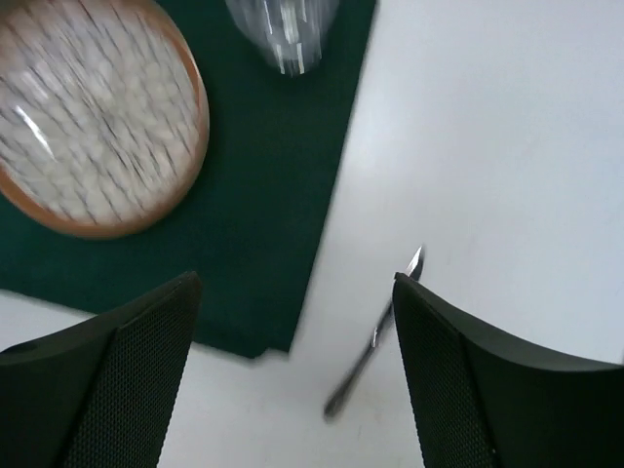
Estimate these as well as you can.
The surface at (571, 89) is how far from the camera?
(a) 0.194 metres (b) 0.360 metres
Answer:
b
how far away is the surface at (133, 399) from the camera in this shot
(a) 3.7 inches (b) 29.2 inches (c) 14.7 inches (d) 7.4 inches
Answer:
a
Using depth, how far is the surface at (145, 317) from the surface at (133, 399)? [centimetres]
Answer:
2.0 centimetres.
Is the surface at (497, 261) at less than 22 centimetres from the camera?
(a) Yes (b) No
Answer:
b
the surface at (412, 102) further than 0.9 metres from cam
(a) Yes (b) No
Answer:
b
